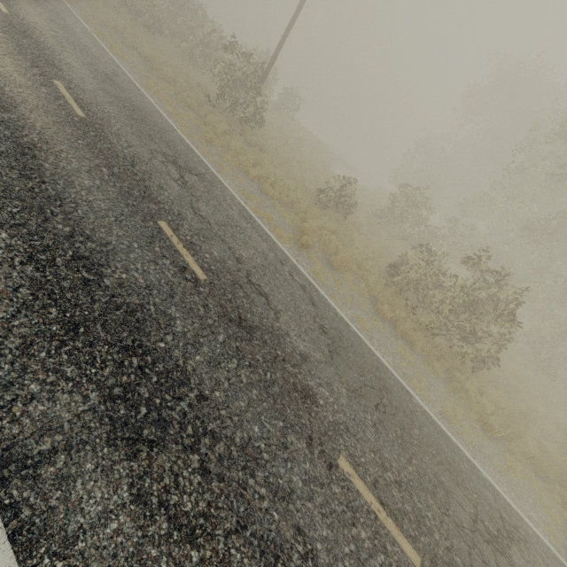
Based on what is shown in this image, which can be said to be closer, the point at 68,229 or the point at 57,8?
the point at 68,229

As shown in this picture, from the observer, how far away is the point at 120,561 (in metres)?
2.69

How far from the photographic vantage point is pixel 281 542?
136 inches

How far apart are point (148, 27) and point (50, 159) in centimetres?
2082

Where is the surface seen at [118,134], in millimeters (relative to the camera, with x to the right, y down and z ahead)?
(-4569, -4128, 7840)

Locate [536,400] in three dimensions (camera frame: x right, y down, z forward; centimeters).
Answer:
(1149, 529, 1288)

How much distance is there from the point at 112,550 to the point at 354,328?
261 inches

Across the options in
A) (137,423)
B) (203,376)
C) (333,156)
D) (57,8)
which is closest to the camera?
(137,423)

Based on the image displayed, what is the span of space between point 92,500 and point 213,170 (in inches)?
375

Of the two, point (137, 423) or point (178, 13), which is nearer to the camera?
point (137, 423)

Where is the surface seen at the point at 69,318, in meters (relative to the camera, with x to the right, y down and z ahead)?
(-2.93, 0.48, 3.89)

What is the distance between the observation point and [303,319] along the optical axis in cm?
683

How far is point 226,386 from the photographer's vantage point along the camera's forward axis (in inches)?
175

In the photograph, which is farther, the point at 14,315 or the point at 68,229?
the point at 68,229

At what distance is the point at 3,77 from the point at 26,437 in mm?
8473

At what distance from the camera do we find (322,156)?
80.1 feet

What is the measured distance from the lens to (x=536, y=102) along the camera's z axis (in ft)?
80.9

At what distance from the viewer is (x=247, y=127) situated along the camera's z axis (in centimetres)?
1603

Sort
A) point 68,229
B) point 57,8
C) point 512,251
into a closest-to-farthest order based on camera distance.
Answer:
point 68,229, point 57,8, point 512,251

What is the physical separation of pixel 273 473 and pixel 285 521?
538mm

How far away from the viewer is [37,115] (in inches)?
253

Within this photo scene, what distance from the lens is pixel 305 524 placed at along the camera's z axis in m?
3.73
